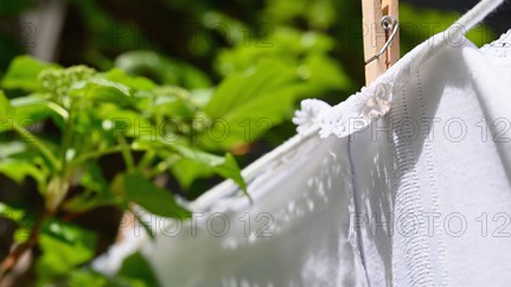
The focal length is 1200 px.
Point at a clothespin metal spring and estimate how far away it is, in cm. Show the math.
Position in the image: (390, 31)
Opposite edges: (366, 64), (394, 18)
Span in pixels = √((394 − 366)² + (64 − 18)²) = 54 px
Actual span ≈ 2.6 cm
Distance from the camera = focal length × actual span ÷ span in pixels = 1200 × 2.6 ÷ 54 = 57.8 cm
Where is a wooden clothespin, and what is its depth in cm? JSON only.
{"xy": [379, 17], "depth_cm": 57.3}
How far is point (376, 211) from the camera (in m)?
0.570
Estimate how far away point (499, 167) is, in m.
0.519
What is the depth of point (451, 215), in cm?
53.2
